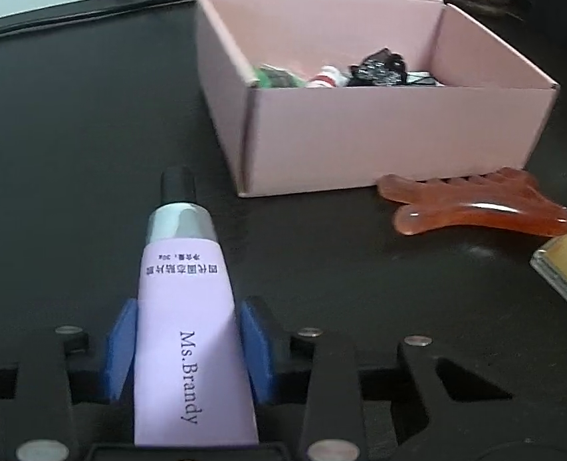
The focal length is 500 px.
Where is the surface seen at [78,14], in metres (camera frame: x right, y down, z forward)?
(-0.165, -0.179, 0.359)

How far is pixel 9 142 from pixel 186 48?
0.153 m

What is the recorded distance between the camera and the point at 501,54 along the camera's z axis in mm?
268

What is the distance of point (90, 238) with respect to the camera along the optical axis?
0.195 metres

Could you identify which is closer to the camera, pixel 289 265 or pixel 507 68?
pixel 289 265

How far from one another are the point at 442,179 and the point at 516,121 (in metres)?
0.052

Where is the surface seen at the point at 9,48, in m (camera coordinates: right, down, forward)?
(-0.202, -0.136, 0.315)

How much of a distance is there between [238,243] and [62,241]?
7.3cm

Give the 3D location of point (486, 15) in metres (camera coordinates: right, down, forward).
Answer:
(0.240, -0.231, 0.492)

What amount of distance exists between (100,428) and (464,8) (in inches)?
21.15

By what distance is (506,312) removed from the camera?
0.196m

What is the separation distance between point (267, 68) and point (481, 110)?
12.1 cm

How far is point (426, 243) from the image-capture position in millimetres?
219

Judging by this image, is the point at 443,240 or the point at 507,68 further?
the point at 507,68

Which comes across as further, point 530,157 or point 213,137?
point 530,157

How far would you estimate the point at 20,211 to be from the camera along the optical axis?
19.9cm

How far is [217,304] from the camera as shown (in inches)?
5.29

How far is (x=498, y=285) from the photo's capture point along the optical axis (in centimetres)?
20.6

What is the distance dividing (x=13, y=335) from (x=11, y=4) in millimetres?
362

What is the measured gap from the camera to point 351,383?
0.082 m

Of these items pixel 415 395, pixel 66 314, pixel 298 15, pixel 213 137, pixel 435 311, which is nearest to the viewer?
pixel 415 395

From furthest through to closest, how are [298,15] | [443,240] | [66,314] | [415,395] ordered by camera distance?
[298,15]
[443,240]
[66,314]
[415,395]

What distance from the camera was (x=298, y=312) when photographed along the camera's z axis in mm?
184
